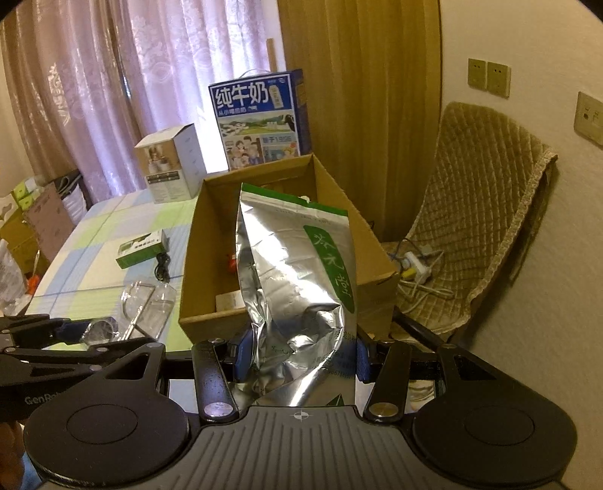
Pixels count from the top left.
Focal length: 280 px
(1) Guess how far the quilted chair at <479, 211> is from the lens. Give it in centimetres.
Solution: About 61 centimetres from the camera.
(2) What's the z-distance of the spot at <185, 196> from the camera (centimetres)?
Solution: Maybe 69 centimetres.
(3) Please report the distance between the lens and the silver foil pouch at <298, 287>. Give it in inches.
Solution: The depth is 5 inches.
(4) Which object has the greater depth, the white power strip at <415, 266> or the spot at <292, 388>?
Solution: The white power strip at <415, 266> is further.
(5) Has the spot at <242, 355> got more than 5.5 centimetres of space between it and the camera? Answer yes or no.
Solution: Yes.
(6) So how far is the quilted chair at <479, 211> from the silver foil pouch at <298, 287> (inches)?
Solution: ~27 inches
